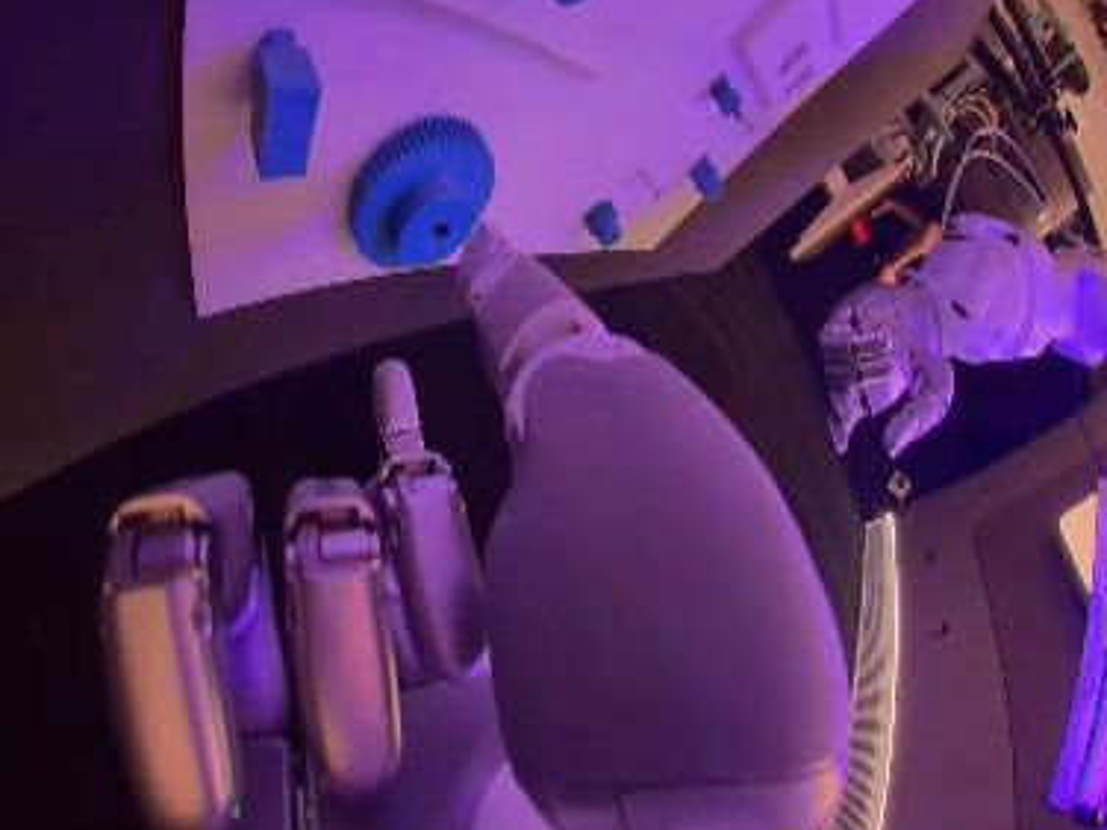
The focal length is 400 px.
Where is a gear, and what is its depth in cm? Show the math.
Location: (422, 189)
Endpoints: (362, 253), (479, 137)
Span in pixels = sqrt((479 - 362)^2 + (253 - 137)^2) = 165 px
True span ≈ 5.7 cm
Distance = focal length * true span / span in pixels = 400 * 5.7 / 165 = 13.8 cm
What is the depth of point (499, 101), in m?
0.13
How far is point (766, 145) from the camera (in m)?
0.29
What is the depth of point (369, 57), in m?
0.09
